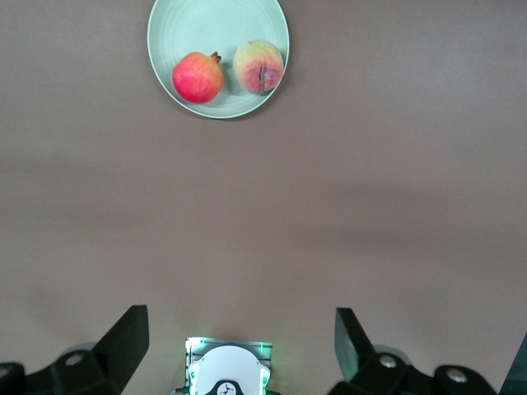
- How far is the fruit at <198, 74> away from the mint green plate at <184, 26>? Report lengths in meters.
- That's roughly 0.104 m.
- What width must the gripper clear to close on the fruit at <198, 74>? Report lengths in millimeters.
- roughly 79 mm
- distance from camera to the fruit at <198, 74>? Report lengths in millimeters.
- Close to 486 mm.
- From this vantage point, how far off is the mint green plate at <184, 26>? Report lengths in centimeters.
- Approximately 52.0 cm.
